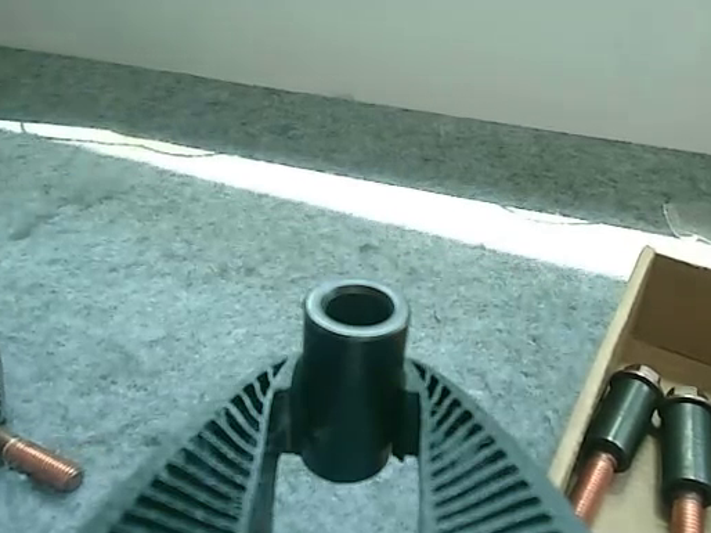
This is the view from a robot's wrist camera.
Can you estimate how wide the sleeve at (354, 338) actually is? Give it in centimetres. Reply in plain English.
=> Somewhere near 1.9 cm.
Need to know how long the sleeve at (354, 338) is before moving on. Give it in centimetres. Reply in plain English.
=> It measures roughly 3.9 cm.
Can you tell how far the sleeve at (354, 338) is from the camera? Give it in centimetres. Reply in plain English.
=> 10.8 cm or so.
